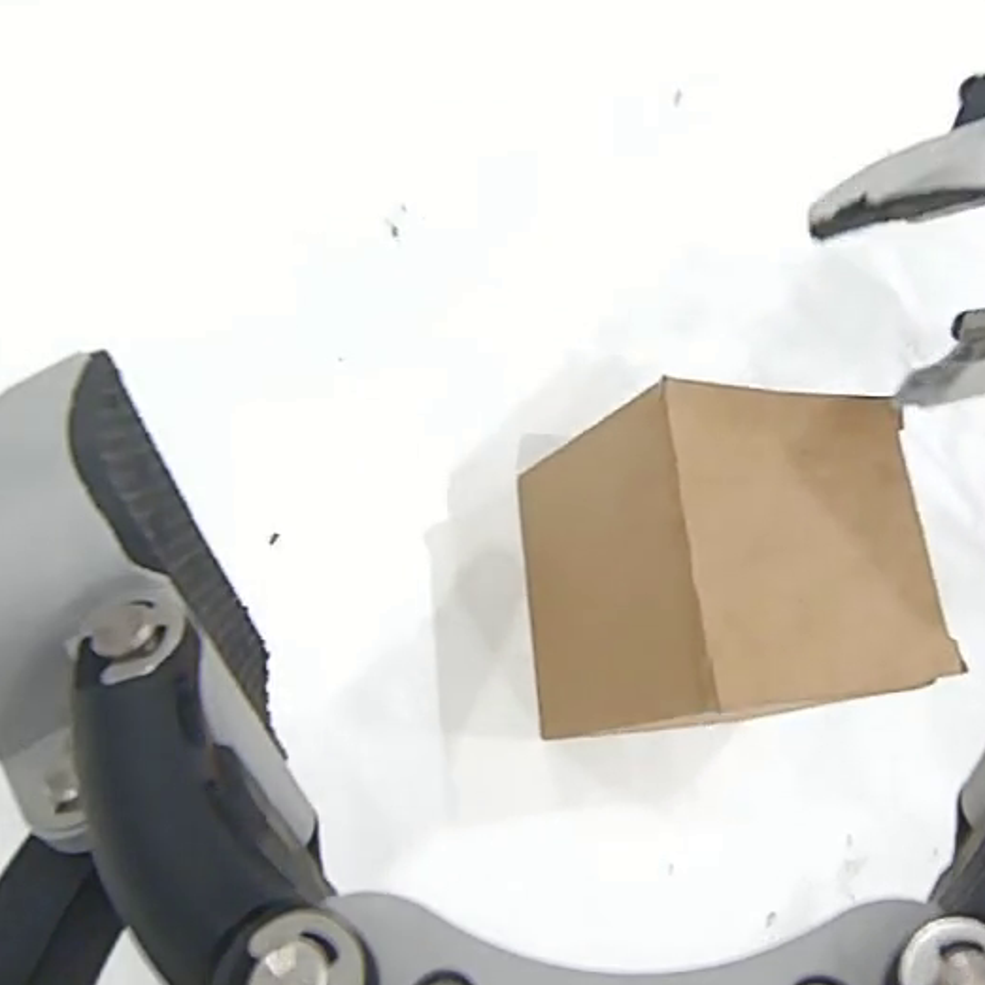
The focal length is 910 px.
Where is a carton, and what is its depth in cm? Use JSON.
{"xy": [734, 561], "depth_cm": 22.1}
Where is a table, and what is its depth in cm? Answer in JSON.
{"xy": [17, 127], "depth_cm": 23.9}
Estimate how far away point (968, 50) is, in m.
0.649
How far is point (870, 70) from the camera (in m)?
0.545
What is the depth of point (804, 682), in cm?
21.7
